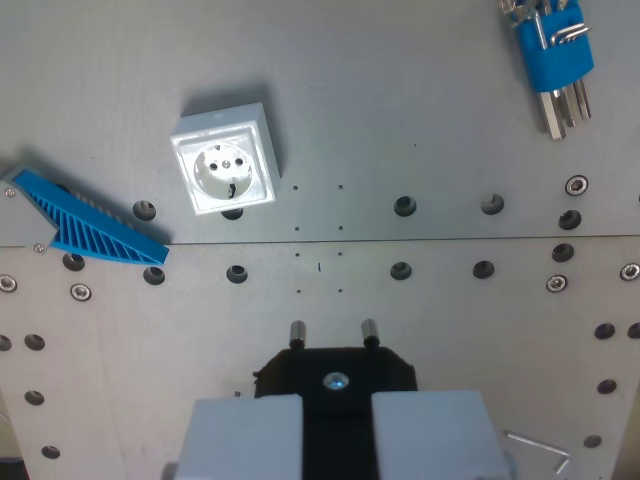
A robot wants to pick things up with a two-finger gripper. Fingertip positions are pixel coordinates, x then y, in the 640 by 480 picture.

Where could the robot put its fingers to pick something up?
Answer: [[174, 166], [284, 145]]

